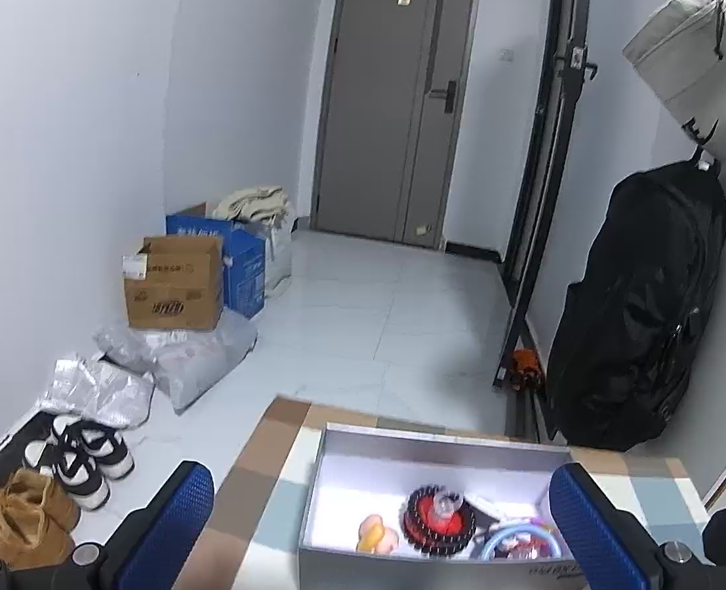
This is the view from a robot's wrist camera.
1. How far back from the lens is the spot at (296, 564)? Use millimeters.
Approx. 208 mm.
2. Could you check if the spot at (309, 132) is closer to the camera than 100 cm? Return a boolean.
False
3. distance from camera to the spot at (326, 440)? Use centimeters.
Approx. 25.3 cm.
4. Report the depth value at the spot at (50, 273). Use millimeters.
Approx. 747 mm.
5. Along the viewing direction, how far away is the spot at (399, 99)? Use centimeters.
Approx. 224.5 cm.
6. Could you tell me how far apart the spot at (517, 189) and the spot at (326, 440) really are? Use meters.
Approx. 2.376 m.
